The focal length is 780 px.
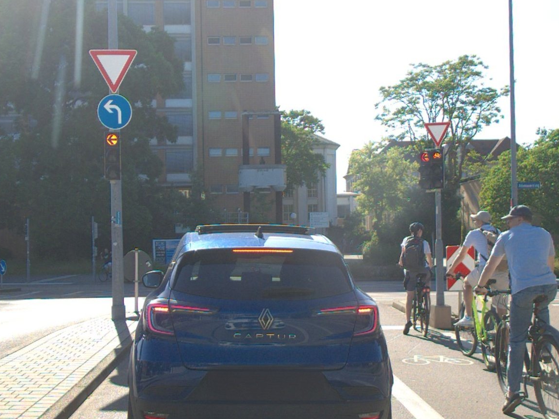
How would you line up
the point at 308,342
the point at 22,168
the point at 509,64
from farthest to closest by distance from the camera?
1. the point at 22,168
2. the point at 509,64
3. the point at 308,342

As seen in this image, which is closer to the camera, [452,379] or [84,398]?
[84,398]

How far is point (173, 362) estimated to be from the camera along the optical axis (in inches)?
189

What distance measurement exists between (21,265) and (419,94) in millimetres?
37034

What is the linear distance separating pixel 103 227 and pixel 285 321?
163 ft

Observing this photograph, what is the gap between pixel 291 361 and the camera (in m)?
4.78

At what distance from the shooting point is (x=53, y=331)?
13009mm

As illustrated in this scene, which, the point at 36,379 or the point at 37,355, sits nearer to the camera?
the point at 36,379

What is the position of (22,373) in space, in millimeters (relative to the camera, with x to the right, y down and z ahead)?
(-2702, 1641, 8090)

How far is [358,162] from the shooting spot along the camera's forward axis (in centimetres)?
8004

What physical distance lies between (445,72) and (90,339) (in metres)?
59.4

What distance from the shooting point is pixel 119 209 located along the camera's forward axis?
5532cm

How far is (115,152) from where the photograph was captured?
5358 cm

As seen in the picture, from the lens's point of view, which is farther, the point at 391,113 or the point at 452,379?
the point at 391,113

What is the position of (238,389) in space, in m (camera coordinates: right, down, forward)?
(-0.26, 1.06, 4.80)

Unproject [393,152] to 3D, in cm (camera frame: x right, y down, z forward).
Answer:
(1146, -549, 7924)

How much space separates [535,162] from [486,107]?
26.9 m

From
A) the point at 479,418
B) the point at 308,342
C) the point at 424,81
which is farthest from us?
the point at 424,81

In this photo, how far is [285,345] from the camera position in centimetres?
484

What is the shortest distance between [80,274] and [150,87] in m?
13.6

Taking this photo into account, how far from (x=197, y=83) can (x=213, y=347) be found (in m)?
76.4

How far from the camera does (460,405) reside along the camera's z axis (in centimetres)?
724

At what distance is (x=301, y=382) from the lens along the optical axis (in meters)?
4.86
